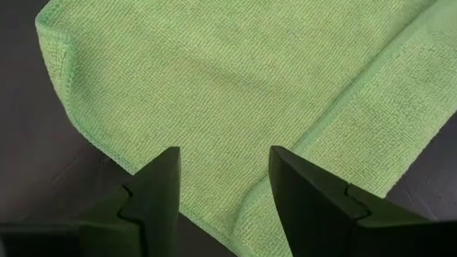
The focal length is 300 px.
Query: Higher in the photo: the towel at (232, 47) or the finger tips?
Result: In the photo, the towel at (232, 47) appears higher than the finger tips.
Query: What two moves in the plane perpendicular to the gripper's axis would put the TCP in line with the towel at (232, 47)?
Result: Move 0.01 meters to the right and 0.03 meters up.
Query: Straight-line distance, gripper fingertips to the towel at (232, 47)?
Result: I'd put it at 0.09 meters.
